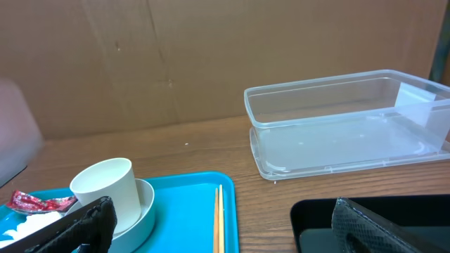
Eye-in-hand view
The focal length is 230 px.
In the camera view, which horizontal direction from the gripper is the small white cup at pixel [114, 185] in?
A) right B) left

B) left

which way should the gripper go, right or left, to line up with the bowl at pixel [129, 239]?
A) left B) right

A) left

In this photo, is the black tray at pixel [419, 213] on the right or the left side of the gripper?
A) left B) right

B) right

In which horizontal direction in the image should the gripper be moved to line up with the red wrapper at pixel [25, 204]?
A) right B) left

B) left

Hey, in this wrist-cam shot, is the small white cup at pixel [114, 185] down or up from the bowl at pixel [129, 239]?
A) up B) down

A) up

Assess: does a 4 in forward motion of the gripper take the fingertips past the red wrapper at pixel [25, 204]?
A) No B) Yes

A) No

